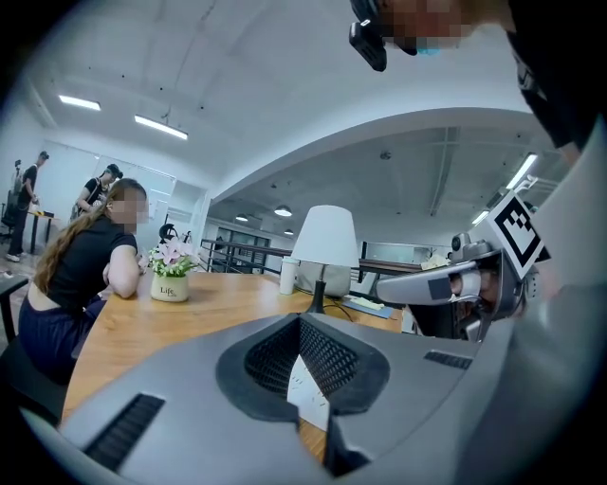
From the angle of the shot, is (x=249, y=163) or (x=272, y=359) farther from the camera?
(x=249, y=163)

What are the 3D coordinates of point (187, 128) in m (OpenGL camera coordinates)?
(-2.749, 2.786, -2.348)

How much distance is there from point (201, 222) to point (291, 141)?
3157 mm

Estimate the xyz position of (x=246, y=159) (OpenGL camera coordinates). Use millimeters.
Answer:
(-1061, 1623, -2457)

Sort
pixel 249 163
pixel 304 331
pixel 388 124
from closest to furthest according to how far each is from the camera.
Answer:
pixel 304 331 → pixel 388 124 → pixel 249 163

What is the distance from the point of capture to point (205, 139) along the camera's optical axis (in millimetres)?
2826

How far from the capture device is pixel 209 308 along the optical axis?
36.7 cm

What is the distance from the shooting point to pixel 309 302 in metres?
0.61

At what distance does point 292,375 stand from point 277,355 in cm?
15.3

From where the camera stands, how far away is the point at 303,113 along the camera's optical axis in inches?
62.32

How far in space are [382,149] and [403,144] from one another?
0.38m

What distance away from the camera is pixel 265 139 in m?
2.11

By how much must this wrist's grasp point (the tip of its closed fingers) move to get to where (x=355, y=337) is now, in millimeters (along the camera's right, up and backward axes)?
(20, 4, 47)

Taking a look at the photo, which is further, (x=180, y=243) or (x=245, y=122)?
(x=245, y=122)

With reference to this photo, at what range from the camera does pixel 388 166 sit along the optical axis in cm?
250.0

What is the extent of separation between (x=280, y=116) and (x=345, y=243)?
275.5 cm

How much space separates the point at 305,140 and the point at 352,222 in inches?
58.15

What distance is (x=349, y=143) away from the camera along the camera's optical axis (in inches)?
48.30

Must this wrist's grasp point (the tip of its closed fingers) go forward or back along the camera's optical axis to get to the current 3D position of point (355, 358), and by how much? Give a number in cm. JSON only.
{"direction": "back", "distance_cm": 6.0}

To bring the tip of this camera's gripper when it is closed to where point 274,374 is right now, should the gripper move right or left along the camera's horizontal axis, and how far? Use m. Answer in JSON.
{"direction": "left", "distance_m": 0.023}

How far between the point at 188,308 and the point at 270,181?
4.32 meters

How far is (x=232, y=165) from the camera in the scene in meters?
2.92

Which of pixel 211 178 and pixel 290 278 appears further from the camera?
pixel 211 178

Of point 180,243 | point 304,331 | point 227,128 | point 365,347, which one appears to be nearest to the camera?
point 365,347

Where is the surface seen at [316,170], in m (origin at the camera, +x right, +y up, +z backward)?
(0.376, 1.765, -3.229)

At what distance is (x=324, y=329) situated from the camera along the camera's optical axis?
0.08 m

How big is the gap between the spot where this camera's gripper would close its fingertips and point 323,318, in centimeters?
1.6
